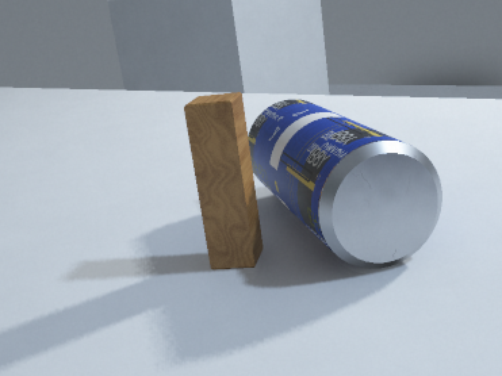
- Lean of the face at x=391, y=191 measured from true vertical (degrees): 0
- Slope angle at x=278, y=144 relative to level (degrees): 54
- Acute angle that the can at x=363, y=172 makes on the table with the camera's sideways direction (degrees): 77
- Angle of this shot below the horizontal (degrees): 16
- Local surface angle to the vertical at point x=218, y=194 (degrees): 0
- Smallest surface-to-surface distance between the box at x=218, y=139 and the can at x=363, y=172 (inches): 0.5
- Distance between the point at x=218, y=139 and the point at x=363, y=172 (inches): 2.4
